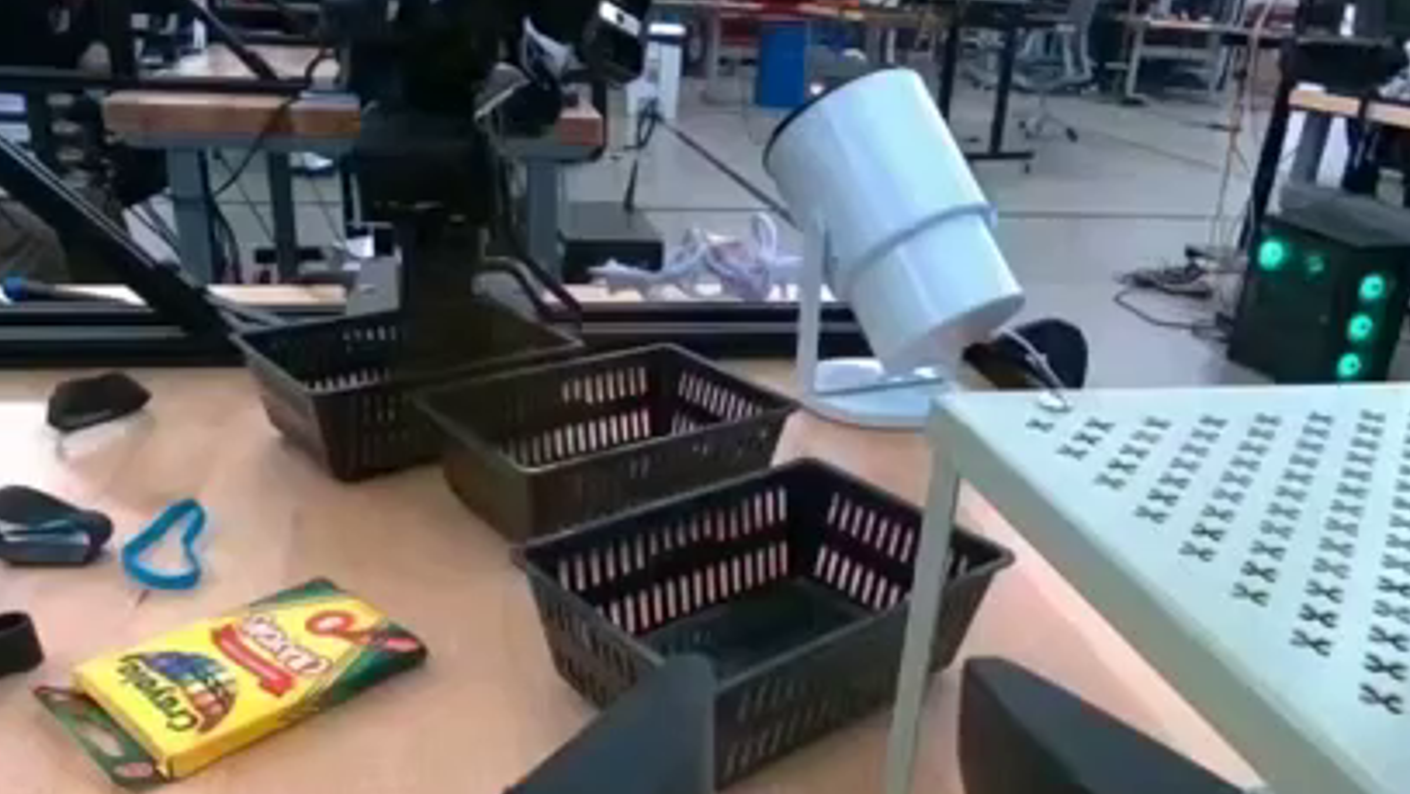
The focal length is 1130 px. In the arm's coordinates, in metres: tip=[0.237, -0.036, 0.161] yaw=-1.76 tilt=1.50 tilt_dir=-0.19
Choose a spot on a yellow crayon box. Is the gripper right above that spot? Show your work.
Yellow crayon box: at (199, 691)
Where the gripper would land: below the image
Gap right in the image ~ -0.189 m
Gap up in the image ~ 0.231 m
Image right, in the arm's axes = (cos(yaw), sin(yaw)) = (cos(-1.76), sin(-1.76)) = (-0.188, -0.982)
Image up, in the arm's axes = (-sin(yaw), cos(yaw)) = (0.982, -0.188)
Move = gap right * image right + gap up * image up = -0.189 * (-0.188, -0.982) + 0.231 * (0.982, -0.188) = (0.262, 0.142) m
Goal = tip + move = (0.237, -0.036) + (0.262, 0.142) = (0.499, 0.106) m
Distance to move = sqrt(0.262**2 + 0.142**2) = 0.298 m
Lined up (within 0.02 m)? 0.298 >= 0.02, so no
